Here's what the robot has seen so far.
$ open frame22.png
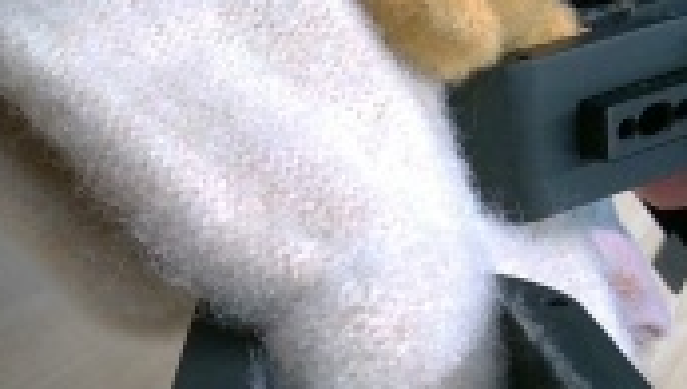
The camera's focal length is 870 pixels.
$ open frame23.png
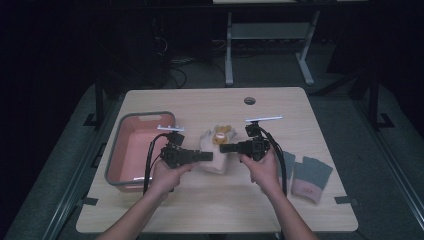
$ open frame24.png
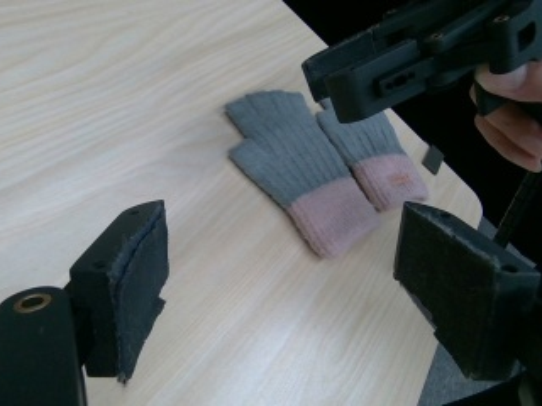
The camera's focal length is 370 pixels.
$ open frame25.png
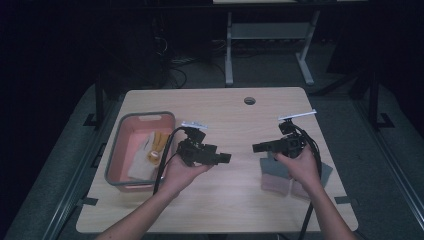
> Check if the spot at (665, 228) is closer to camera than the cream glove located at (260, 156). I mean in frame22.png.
Nope.
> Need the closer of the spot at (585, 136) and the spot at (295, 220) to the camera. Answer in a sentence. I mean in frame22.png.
The spot at (295, 220) is nearer the lens.
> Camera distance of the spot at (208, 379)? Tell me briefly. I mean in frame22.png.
7.9 centimeters from the camera.
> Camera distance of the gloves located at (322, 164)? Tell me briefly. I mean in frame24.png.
Around 32.3 centimeters.
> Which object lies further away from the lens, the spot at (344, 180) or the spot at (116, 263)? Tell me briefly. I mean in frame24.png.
The spot at (344, 180).
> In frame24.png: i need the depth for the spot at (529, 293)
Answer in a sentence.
Its depth is about 7.0 centimeters.
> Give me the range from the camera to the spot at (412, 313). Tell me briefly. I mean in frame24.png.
30.7 centimeters from the camera.
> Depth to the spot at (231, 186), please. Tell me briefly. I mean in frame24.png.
Looks like 28.0 centimeters.
